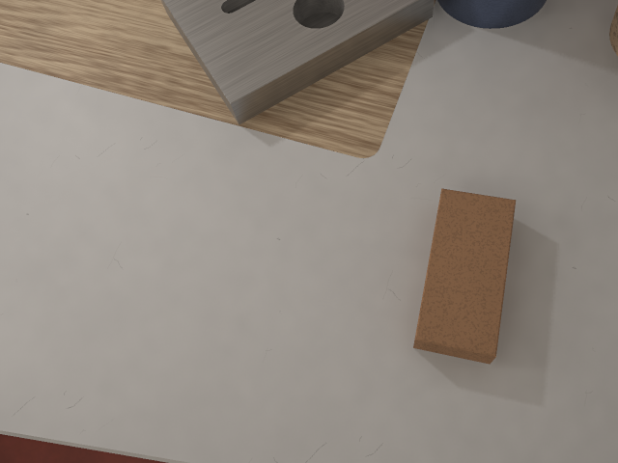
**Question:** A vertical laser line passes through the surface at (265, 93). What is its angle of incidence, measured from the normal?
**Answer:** 90°

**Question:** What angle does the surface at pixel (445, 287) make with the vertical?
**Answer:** 90°

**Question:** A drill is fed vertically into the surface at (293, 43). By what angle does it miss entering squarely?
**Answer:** 0°

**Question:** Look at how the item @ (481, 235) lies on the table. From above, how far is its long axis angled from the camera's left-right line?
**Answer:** 76°

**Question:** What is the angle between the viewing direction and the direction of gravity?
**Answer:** 24°

